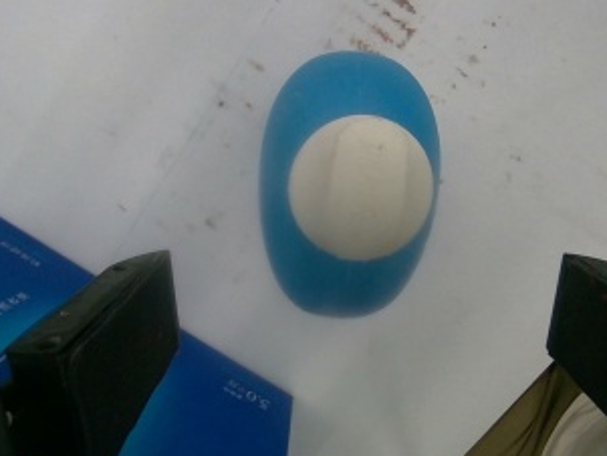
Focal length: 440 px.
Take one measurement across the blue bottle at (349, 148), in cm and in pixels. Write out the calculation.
True size ≈ 8.0 cm
Endpoints: (349, 53), (349, 315)
Size in the image = 315 - 53 = 262 px
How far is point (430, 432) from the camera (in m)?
0.336
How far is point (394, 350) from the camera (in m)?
0.320
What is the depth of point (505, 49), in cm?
27.6
